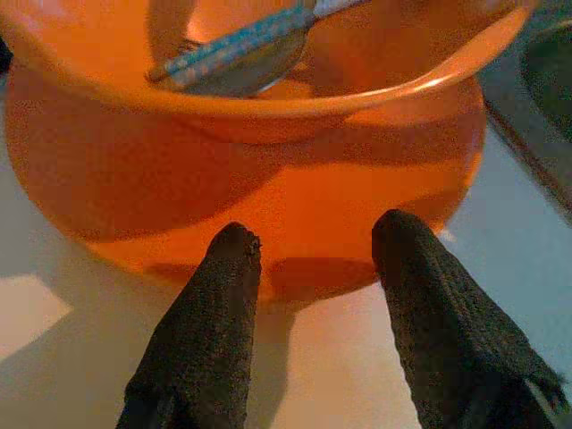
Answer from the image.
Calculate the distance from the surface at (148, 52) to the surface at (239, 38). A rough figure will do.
5 cm.
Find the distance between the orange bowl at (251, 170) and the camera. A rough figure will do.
15 cm.
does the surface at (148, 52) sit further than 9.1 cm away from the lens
Yes.
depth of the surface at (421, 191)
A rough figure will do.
15 cm.
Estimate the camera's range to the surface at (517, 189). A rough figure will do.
16 cm.
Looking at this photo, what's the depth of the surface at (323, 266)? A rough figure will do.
12 cm.
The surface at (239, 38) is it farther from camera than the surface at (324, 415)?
Yes.
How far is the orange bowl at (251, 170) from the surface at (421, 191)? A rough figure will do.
7 cm.
